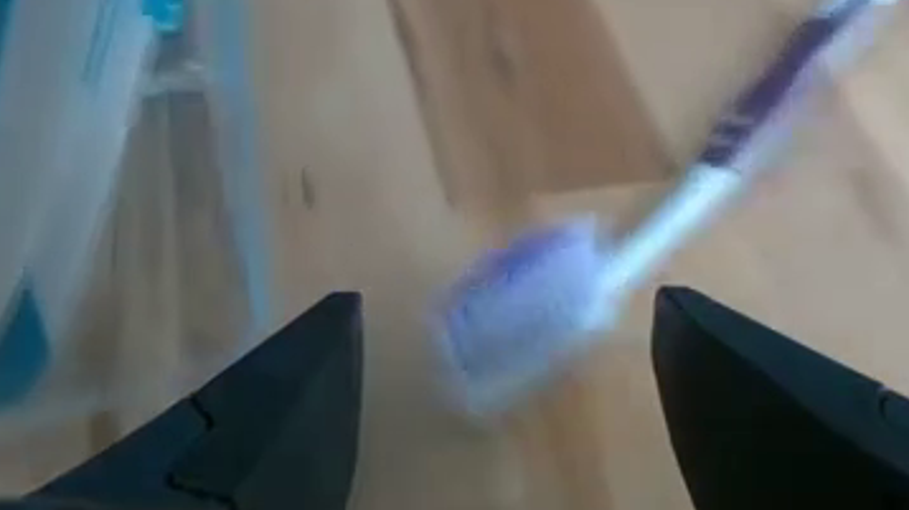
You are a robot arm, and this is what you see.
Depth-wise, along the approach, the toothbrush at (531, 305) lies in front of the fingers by 12 mm.
